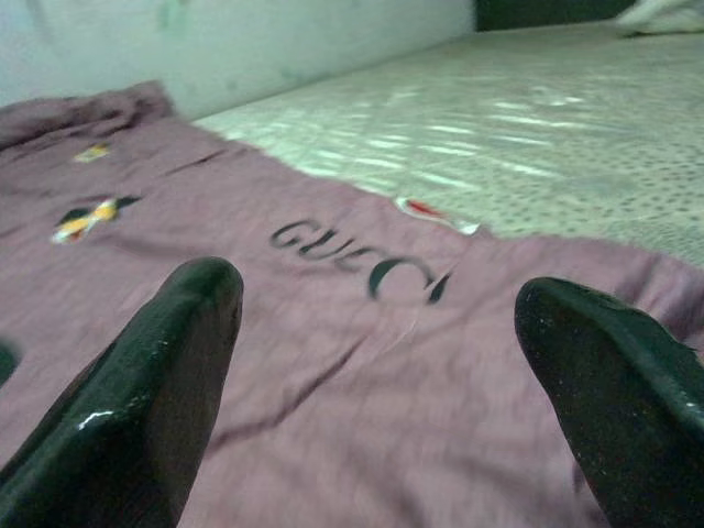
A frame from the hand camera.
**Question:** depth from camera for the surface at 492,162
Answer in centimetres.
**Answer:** ~56.5 centimetres

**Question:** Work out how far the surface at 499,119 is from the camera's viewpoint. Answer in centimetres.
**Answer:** ~71.4 centimetres

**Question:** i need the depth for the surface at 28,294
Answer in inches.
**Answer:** ~17.5 inches

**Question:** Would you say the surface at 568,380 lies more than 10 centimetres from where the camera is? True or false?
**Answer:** false

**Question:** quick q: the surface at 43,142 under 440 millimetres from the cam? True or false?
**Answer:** false

